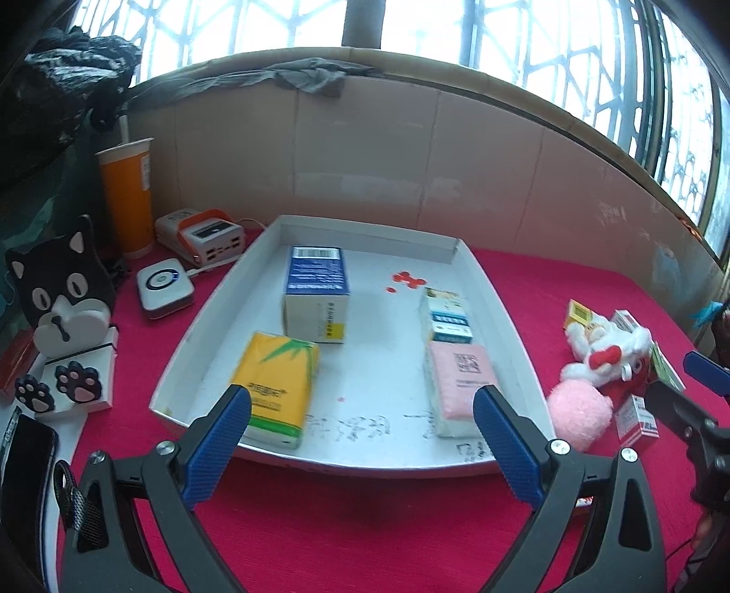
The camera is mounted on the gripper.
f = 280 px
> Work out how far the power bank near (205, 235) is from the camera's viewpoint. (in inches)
11.5
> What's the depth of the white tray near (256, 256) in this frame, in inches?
11.4
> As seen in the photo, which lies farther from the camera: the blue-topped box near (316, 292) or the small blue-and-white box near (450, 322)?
small blue-and-white box
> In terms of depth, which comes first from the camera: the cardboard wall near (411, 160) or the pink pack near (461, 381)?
pink pack
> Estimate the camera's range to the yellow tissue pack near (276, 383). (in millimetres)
164
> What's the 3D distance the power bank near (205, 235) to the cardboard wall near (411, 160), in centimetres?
29.8
